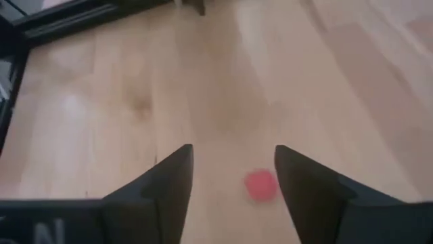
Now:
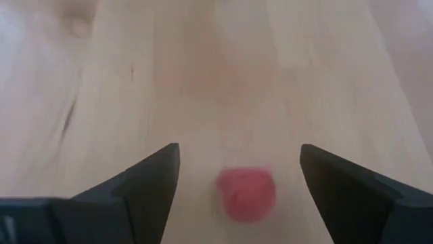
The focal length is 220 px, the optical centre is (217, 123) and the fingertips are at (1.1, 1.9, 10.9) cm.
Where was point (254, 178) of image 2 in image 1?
[261, 175]
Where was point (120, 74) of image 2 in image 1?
[176, 131]
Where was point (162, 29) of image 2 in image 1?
[192, 97]
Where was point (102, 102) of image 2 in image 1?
[170, 148]
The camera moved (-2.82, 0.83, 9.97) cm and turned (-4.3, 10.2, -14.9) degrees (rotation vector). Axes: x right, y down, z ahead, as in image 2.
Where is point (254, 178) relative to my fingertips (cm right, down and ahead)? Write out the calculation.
In image 1: (261, 175)
Lens distortion: small
With the camera's turn undone = (261, 175) rotated by (4.3, -10.2, 14.9) degrees = (209, 162)
Shift in x = 209 - 254 = -45 px
Pixels from centre = 209 - 217 = -8 px
Depth = (focal length * move right - pixels from centre * move ahead) / shift = (220 * (-2.82) - (-8) * 9.97) / (-45) = (-620.4 - (-79.76)) / (-45) = -540.64 / (-45) = 12.0 cm
Right of the camera = (x - centre x) * depth / focal length = (254 - 217) * 12.0 / 220 = 2.0 cm
Down from the camera = (y - centre y) * depth / focal length = (178 - 123) * 12.0 / 220 = 3.0 cm
From the fingertips = (right, down, depth) - fingertips = (2.0, 3.0, 12.0) - (1.1, 1.9, 10.9) = (0.9, 1.1, 1.1) cm
Would the fingertips close on that exact spot? maybe
